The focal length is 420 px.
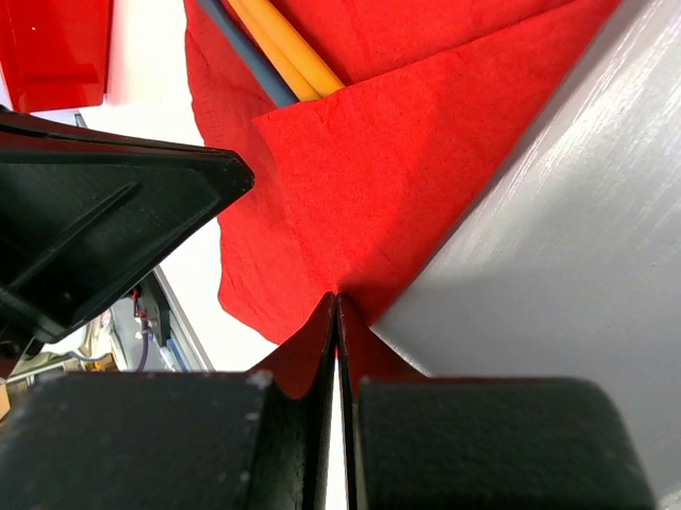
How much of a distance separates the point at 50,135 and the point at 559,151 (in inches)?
5.84

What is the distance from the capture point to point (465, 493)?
0.028m

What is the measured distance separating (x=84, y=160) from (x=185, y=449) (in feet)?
0.411

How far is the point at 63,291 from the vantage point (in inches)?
5.62

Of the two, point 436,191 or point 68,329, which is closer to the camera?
point 436,191

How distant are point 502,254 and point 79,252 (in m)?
0.134

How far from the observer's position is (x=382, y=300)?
132 mm

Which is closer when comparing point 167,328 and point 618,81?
point 618,81

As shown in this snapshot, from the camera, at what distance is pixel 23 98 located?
35.0 centimetres

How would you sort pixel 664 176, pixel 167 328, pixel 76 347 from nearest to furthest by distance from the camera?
pixel 664 176 → pixel 167 328 → pixel 76 347

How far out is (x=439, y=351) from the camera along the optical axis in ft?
0.396

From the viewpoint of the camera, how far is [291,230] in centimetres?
16.4

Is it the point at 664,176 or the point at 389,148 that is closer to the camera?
the point at 664,176

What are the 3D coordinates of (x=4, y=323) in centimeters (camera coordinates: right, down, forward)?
(-10.8, 2.2, 13.2)

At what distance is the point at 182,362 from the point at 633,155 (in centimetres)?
41.3

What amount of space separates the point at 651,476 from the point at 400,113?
0.094 m

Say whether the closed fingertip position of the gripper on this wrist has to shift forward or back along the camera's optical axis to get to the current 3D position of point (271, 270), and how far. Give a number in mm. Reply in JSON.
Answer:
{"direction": "forward", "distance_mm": 37}

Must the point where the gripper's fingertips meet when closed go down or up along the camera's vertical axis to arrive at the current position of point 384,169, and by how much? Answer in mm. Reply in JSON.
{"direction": "up", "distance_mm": 41}

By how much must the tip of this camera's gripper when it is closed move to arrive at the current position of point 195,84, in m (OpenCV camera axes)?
(-0.071, -0.103, 0.058)

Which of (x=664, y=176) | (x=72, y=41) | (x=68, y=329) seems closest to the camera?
(x=664, y=176)

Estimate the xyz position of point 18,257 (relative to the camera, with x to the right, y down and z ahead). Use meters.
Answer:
(-0.105, 0.001, 0.134)

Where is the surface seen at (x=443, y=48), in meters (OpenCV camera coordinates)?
(0.023, -0.047, 0.094)

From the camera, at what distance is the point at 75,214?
0.134m

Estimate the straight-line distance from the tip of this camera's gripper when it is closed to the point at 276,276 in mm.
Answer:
45

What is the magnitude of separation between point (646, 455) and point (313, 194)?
109 mm

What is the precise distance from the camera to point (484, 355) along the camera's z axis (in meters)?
0.108

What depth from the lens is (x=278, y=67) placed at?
0.139 m
